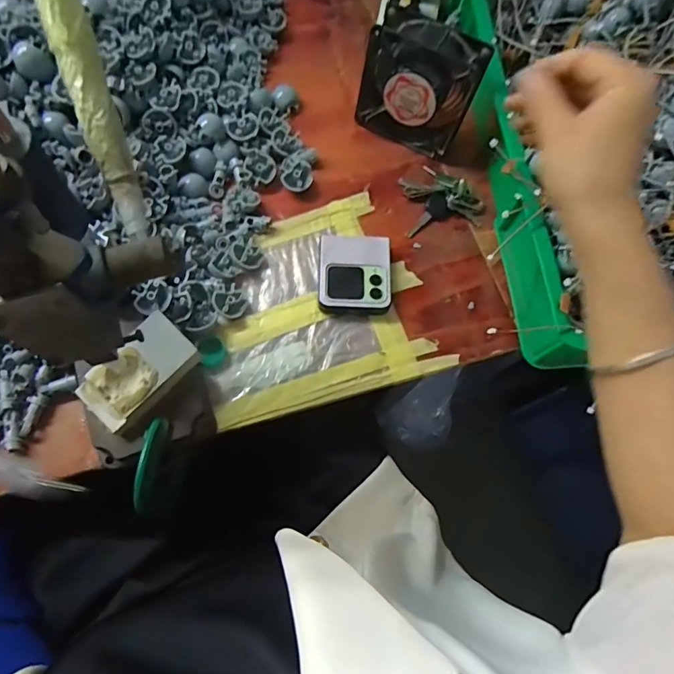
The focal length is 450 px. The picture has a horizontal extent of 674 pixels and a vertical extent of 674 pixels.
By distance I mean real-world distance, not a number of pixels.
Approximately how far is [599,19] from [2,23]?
64.8cm

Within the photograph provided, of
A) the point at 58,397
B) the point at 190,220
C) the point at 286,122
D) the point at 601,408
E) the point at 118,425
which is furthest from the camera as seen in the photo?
the point at 286,122

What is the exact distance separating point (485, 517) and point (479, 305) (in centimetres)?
40.8

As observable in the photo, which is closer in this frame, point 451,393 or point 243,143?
point 243,143

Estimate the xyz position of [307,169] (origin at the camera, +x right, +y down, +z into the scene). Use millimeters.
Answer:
(-38, -197, 552)

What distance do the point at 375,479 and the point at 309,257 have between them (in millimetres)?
267

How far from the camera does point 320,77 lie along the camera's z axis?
63.5 centimetres

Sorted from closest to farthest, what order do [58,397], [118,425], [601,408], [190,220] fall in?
[601,408], [118,425], [58,397], [190,220]

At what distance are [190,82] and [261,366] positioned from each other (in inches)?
14.53

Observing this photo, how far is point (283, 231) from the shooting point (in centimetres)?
53.4

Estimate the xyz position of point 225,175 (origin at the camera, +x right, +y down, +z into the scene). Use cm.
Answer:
(-13.6, -19.3, 54.9)

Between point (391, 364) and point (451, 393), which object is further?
point (451, 393)

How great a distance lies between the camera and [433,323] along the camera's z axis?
512 mm

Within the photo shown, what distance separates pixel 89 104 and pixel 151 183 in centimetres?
23.5

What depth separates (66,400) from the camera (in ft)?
1.476

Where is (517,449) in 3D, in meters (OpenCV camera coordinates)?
(0.292, 0.188, 0.758)

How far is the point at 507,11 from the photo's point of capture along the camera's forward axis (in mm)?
600

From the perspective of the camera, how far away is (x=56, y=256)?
24.1 centimetres

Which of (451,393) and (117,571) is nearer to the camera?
(117,571)

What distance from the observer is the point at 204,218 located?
51.9cm

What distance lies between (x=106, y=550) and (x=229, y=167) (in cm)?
46.8

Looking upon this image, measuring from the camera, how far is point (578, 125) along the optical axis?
0.312m

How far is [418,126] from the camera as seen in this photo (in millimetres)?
565
